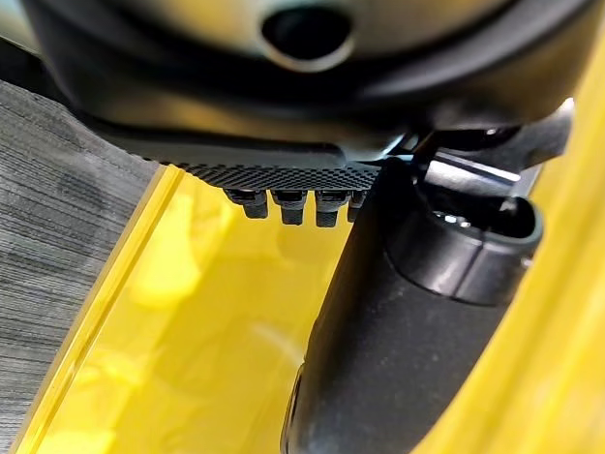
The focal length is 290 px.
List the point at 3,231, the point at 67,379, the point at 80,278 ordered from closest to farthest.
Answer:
the point at 67,379, the point at 3,231, the point at 80,278

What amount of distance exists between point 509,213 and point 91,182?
1.852ft

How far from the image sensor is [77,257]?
1.604 feet

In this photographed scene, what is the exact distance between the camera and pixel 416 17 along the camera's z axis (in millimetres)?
40

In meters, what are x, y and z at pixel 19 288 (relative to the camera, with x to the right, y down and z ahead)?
(-0.423, 0.094, 0.455)

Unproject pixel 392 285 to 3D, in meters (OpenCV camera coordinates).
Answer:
(0.019, 0.012, 0.061)

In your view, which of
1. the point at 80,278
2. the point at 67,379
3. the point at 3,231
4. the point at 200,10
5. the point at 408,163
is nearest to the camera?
the point at 200,10

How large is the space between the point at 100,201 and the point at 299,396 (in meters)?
0.517

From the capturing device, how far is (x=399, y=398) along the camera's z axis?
73 millimetres

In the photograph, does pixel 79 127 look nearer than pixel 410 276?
No

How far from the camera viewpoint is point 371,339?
6.8cm

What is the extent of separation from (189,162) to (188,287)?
353 mm

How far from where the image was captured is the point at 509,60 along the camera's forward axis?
0.040m

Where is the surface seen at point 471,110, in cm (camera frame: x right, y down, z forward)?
(2.8, -1.9, 4.8)

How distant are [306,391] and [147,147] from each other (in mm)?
82

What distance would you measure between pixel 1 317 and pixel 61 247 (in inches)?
5.15

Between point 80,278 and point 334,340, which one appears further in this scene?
point 80,278

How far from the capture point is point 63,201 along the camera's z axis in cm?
46.5

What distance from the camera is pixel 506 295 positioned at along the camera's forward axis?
0.187ft

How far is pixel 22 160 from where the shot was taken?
1.408 feet

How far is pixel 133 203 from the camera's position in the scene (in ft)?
1.700

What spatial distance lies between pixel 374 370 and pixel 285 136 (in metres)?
0.059

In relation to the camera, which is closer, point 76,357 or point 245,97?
point 245,97
